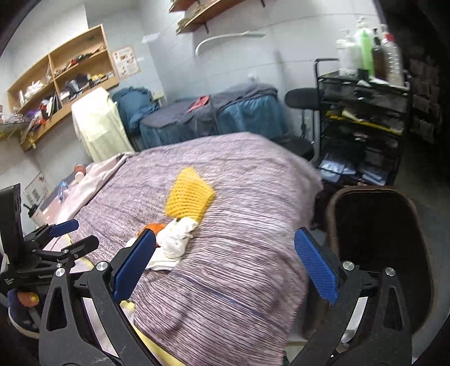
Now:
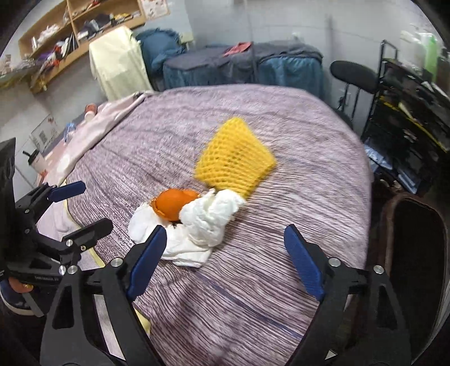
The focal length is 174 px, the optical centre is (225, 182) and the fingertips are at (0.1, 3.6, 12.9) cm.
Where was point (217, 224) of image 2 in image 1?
[178, 238]
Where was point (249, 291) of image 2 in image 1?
[197, 274]
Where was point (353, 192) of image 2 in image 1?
[274, 199]
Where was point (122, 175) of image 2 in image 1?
[115, 220]
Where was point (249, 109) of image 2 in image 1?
[201, 159]
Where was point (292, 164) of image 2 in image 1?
[226, 191]
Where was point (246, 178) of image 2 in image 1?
[197, 207]
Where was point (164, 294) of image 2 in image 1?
[146, 286]
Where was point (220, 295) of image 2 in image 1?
[179, 278]
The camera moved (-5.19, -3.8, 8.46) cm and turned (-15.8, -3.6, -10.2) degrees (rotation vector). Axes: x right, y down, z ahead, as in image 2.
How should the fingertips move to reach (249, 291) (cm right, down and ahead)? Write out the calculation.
In image 1: (197, 274)
Lens distortion: large, but it has little effect on this depth
Without the rotation = (197, 274) rotated by (15.8, 3.6, 10.2) degrees = (200, 214)
Disparity in y = 214 − 291 = -77 px
Pixels from centre = 214 − 182 = 32 px
Depth = (focal length × move down − pixels from centre × move ahead) ÷ disparity = (174 × (-3.8) − 32 × 8.46) ÷ (-77) = (-661.2 − 270.72) ÷ (-77) = -931.92 ÷ (-77) = 12.1 cm
Right of the camera ≈ 1.9 cm
Down from the camera ≈ 9.0 cm
Offset = (right, down, depth) − fingertips = (1.9, 9.0, 12.1) − (0.1, 3.6, 12.9) = (1.8, 5.4, -0.8) cm
Between the fingers? no
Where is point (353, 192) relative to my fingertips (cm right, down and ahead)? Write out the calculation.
In image 1: (274, 199)
Lens distortion: too large to triangulate
Depth ≈ 14.8 cm
Right of the camera ≈ 13.6 cm
Down from the camera ≈ 1.1 cm
Offset = (right, down, depth) − fingertips = (13.6, 1.1, 14.8) − (0.1, 3.6, 12.9) = (13.5, -2.5, 1.9) cm
Between the fingers? no
